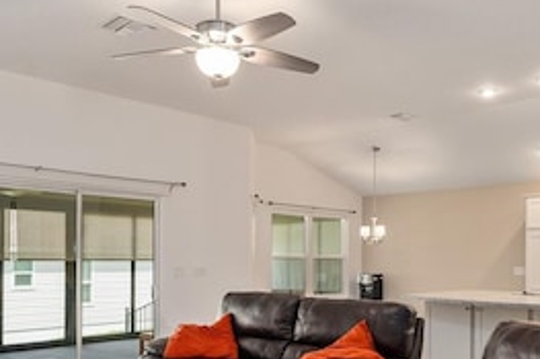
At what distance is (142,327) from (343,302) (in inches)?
126

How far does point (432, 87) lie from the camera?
574cm

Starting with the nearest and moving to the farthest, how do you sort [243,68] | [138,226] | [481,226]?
1. [243,68]
2. [138,226]
3. [481,226]

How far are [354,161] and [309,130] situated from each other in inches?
60.1

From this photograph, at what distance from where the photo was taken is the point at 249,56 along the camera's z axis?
3.67 meters

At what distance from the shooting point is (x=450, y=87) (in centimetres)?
571

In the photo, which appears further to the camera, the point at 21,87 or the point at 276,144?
the point at 276,144

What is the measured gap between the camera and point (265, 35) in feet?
11.1

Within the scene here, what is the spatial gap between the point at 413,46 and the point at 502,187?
4535mm

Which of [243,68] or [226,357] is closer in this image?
[226,357]

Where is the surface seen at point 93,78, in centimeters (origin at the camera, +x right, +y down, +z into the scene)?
(-159, -89, 594)

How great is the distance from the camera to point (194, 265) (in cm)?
690

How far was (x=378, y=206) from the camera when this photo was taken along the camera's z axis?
1016cm

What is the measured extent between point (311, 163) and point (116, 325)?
4038 mm

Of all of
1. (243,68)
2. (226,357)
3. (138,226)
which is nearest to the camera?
(226,357)

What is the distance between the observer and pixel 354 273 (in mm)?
9902

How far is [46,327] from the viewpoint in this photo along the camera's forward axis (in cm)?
605

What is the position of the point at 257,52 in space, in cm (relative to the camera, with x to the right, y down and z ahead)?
(-5, -72, 362)

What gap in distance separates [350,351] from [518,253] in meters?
5.43

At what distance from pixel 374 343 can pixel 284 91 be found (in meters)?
3.09

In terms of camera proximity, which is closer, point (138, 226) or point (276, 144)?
point (138, 226)

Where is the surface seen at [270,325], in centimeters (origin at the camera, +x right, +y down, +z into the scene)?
(1, 113, 452)

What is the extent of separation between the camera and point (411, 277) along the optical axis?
31.2 ft
